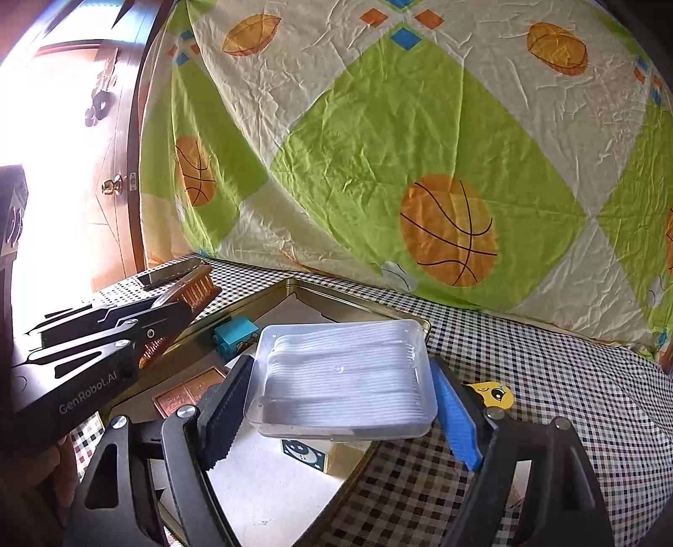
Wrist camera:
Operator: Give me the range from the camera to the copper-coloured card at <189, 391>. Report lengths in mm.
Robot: 178 millimetres
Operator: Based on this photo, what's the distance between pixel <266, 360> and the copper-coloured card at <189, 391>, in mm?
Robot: 122 millimetres
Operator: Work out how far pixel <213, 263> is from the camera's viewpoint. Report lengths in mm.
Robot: 523 millimetres
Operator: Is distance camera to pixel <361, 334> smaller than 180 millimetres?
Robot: Yes
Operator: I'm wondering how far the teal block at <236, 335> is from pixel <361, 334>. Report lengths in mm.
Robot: 168 millimetres
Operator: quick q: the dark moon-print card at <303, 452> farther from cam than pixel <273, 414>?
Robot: Yes
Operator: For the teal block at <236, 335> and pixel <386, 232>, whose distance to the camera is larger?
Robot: Pixel <386, 232>
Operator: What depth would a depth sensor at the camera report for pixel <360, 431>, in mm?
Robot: 88 millimetres
